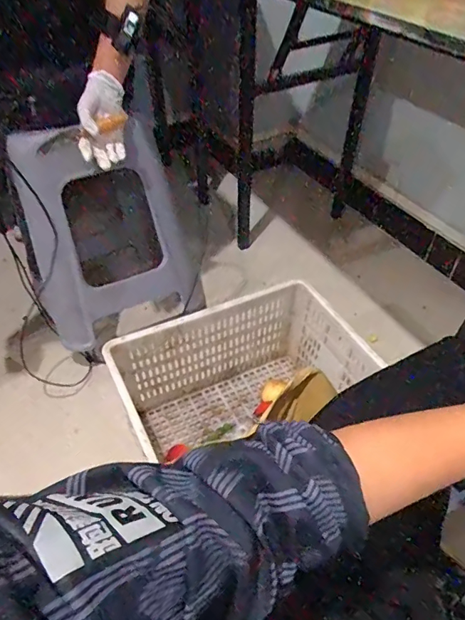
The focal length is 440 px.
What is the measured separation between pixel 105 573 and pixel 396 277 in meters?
1.318

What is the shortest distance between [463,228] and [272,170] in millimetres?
631

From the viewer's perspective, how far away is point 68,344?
1.093 m

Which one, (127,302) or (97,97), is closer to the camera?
(97,97)

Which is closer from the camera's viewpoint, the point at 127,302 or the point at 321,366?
the point at 321,366

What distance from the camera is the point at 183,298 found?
1218 mm

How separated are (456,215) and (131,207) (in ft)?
3.222

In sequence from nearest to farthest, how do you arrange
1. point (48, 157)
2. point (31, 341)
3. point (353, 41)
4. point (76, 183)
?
point (48, 157) < point (76, 183) < point (31, 341) < point (353, 41)

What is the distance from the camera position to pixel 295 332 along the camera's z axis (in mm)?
1062

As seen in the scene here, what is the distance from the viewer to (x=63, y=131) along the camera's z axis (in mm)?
847

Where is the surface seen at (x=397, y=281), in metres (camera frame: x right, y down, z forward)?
(0.499, -0.081, 1.358)

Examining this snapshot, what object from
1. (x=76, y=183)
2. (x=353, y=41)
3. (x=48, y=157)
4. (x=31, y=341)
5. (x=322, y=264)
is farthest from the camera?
(x=322, y=264)

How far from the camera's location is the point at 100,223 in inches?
38.12

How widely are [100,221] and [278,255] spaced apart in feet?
2.226

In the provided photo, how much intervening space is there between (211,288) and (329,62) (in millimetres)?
730

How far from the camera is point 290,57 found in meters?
1.342

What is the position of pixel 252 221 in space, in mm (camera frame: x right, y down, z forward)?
(66, -288, 1529)

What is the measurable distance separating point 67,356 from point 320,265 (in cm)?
85.3

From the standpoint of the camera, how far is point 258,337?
1.044 metres

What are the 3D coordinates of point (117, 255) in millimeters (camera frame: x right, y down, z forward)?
(-266, -121, 1045)

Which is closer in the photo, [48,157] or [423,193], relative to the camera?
[48,157]

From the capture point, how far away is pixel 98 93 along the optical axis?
2.740 feet

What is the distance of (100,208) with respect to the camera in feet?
3.123
